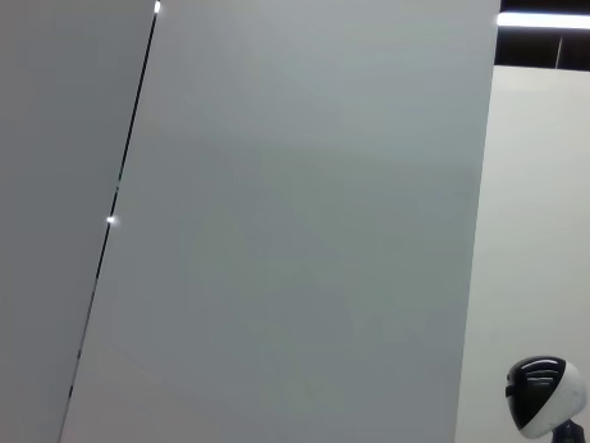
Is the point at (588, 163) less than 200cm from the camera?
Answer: No
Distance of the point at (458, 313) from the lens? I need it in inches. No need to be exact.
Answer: 32
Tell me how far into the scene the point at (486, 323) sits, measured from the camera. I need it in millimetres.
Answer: 2894
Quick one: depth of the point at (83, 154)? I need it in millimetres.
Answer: 801
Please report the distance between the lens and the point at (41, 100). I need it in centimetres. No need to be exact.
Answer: 71
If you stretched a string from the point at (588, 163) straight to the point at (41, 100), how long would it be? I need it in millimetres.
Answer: 2724
